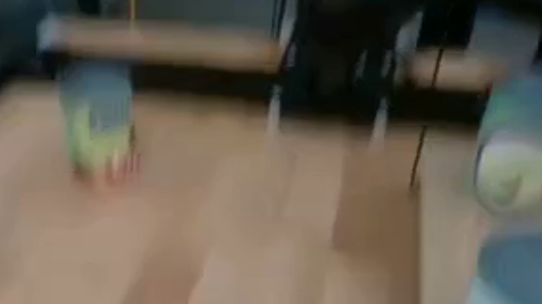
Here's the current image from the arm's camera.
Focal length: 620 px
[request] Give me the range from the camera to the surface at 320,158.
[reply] ~23.6 inches.
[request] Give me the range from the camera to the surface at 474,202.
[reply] ~18.9 inches.
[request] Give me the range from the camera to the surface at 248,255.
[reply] ~18.9 inches.
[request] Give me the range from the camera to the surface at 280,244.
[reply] ~19.4 inches.
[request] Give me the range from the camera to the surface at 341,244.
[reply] ~19.6 inches.
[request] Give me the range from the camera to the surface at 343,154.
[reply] ~23.8 inches.
